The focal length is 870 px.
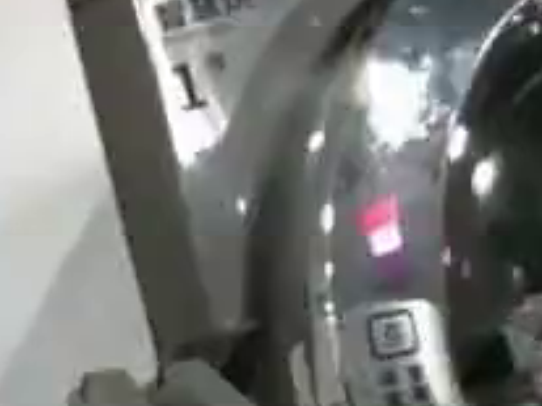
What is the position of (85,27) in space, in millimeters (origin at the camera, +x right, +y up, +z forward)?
(-124, 120, 602)

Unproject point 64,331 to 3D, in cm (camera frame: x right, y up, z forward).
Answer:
(-26.4, -16.5, 118.7)

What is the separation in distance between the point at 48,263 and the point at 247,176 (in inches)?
27.80

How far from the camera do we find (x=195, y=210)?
0.560m

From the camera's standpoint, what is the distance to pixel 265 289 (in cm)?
53.8

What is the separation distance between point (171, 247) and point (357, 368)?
0.150m

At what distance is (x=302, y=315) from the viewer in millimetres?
508

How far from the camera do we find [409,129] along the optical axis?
0.516m

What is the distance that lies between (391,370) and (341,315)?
0.042 m

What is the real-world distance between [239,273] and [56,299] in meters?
0.697

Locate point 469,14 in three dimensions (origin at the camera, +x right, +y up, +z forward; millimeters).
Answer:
(126, 119, 530)

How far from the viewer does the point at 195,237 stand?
1.827ft

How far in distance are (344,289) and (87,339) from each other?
29.55 inches

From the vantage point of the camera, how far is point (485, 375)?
44.7cm

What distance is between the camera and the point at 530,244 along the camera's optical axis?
57.3cm

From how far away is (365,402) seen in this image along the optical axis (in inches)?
18.84

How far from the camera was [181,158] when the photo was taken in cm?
56.6

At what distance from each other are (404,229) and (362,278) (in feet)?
0.124
